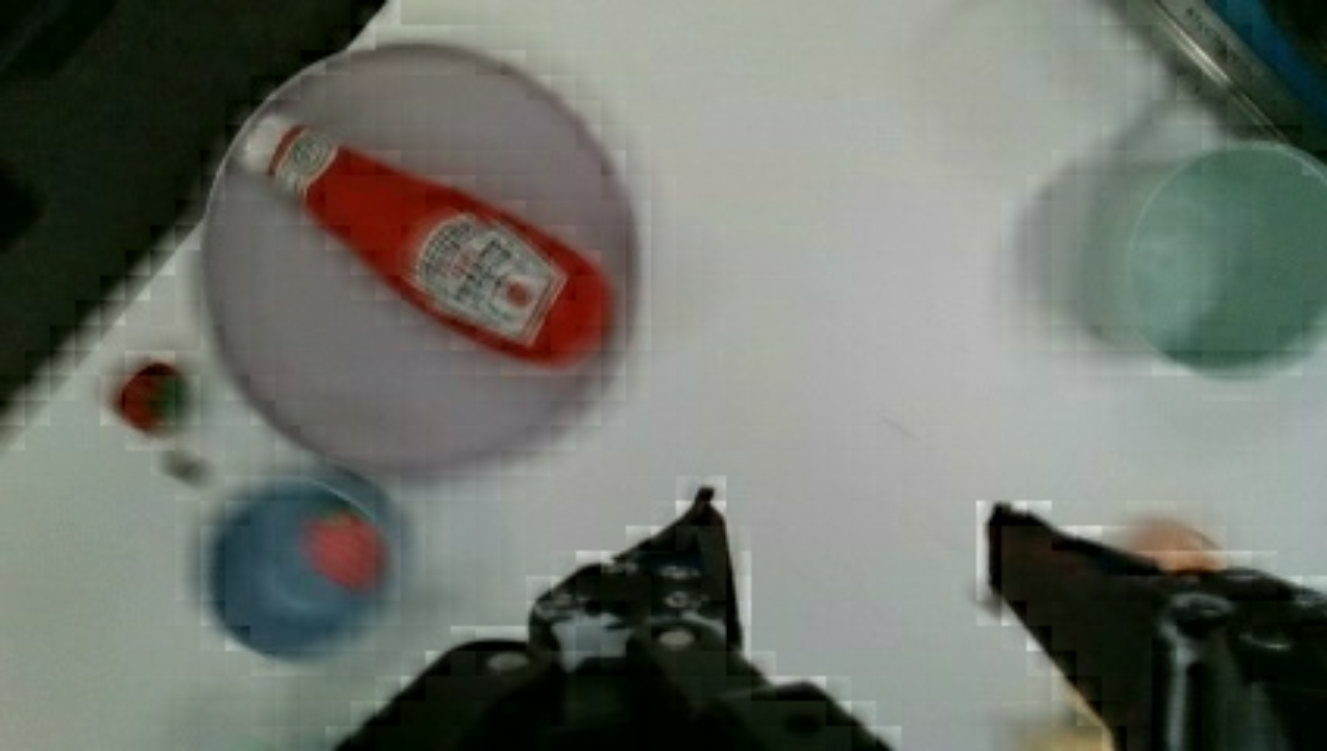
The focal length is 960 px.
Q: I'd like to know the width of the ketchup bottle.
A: Approx. 2.4 inches
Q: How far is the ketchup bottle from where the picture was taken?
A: Approx. 20.3 inches
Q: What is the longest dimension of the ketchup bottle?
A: Approx. 8.8 inches
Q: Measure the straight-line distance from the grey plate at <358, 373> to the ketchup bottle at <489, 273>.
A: Approx. 4.1 inches
